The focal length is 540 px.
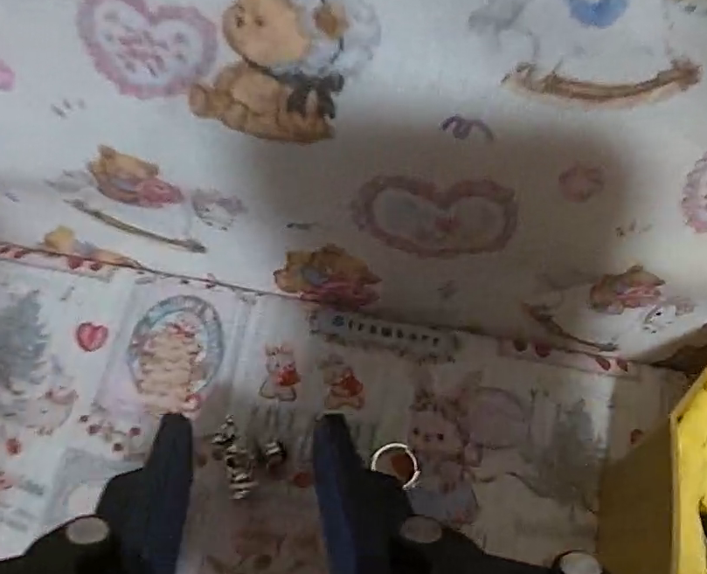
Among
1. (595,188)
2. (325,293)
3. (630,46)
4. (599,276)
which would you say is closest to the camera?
(630,46)

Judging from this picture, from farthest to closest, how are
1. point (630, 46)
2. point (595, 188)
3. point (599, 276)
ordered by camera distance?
point (599, 276) > point (595, 188) > point (630, 46)

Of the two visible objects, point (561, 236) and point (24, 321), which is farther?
point (24, 321)

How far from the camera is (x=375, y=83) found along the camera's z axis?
3.69 inches

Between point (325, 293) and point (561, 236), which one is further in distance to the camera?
point (325, 293)

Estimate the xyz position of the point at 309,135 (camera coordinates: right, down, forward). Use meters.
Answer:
(-0.008, -0.030, 0.105)

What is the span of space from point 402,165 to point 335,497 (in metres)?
0.067

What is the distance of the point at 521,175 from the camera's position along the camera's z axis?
108 millimetres

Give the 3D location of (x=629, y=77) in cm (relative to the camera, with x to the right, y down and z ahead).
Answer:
(5.3, -3.8, 8.5)

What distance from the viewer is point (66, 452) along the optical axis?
0.125 metres

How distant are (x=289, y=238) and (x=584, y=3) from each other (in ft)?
0.290

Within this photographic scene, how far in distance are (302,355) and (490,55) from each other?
0.311ft

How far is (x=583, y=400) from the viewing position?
154 mm

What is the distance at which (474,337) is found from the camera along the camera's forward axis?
158 mm

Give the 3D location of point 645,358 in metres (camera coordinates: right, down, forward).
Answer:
(0.099, 0.023, 0.159)

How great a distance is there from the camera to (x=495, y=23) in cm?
8.1

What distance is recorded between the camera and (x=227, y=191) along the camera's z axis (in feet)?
0.394

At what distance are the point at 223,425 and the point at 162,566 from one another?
64 mm

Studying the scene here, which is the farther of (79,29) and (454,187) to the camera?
(454,187)

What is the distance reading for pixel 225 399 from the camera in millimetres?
140

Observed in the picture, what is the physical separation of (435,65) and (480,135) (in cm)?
1.8

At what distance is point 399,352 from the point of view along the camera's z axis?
0.153 meters

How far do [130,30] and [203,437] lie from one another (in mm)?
101
